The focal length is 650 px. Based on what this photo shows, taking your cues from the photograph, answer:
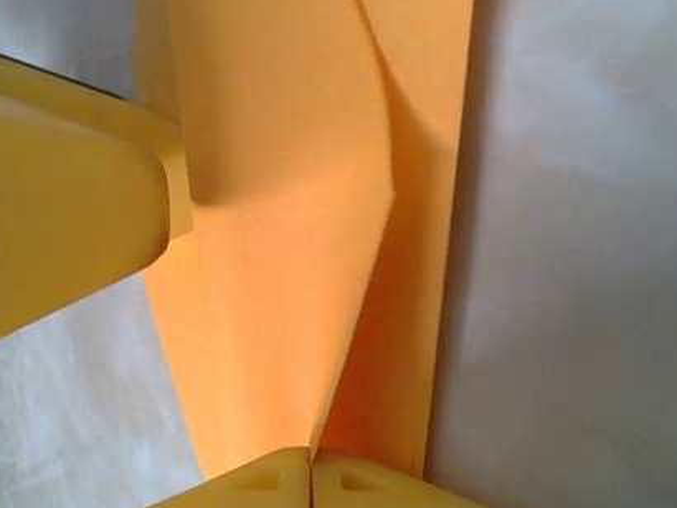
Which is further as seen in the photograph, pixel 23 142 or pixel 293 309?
pixel 293 309

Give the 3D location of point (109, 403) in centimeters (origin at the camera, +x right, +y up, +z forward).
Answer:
(-6.5, -4.2, 18.2)

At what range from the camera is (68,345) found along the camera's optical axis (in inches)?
8.07

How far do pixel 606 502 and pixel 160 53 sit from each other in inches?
4.38

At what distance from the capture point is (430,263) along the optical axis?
8.1 centimetres

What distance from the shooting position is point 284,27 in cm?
9.0

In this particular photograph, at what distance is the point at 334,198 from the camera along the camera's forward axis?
3.48 inches

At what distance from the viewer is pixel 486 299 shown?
0.077 m

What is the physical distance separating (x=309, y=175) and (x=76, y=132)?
1.24 inches

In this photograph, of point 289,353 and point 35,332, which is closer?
point 289,353

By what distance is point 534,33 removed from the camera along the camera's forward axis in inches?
2.65

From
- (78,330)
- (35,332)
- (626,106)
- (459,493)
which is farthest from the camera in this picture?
(35,332)

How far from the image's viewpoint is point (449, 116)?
75mm

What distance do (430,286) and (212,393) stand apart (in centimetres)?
6.2

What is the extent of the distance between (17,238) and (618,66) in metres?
0.067

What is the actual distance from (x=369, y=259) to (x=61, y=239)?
0.126ft

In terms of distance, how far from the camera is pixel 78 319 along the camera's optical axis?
19.5 centimetres

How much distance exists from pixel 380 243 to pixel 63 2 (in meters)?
0.137

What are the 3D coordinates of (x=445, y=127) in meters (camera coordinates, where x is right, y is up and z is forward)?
(0.012, 0.015, 0.075)

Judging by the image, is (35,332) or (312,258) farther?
(35,332)

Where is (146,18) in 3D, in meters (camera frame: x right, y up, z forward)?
(-0.041, 0.050, 0.134)

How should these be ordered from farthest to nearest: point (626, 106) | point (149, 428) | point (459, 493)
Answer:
1. point (149, 428)
2. point (459, 493)
3. point (626, 106)

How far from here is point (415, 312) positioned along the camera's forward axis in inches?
3.27
